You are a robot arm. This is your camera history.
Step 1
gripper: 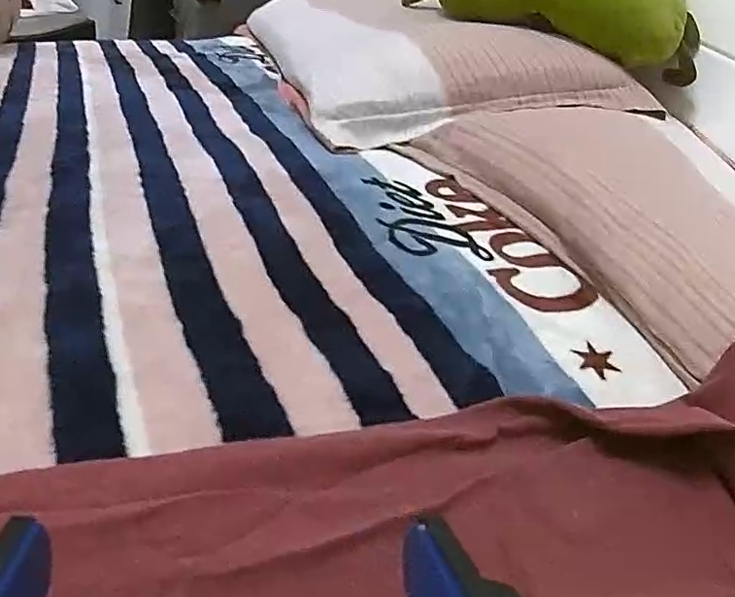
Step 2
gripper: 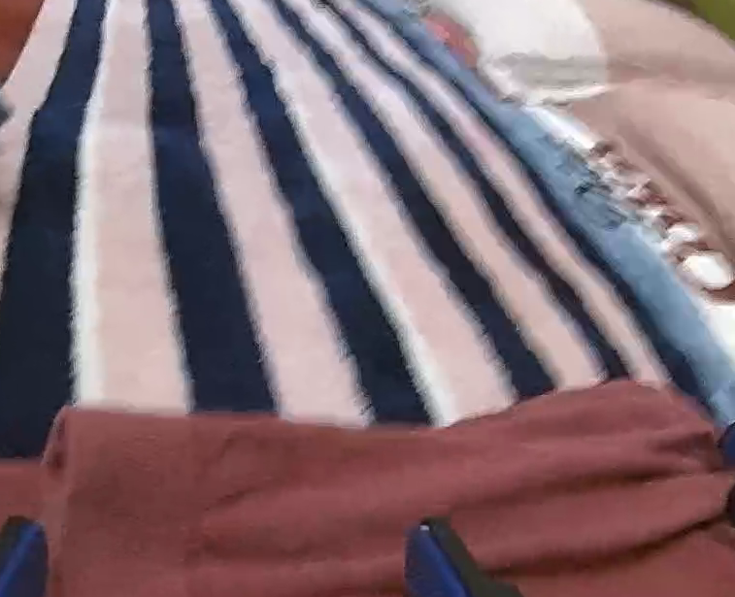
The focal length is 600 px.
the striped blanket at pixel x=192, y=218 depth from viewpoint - 27.8 cm
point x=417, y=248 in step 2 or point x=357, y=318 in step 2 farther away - point x=417, y=248 in step 2
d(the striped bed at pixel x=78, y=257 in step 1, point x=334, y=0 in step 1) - 80.3 cm
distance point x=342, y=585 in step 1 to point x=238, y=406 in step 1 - 10.9 cm
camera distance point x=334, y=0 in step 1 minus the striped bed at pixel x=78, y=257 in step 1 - 61.7 cm
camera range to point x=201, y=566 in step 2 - 13.0 cm
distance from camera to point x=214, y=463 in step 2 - 14.3 cm
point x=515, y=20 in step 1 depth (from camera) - 72.5 cm
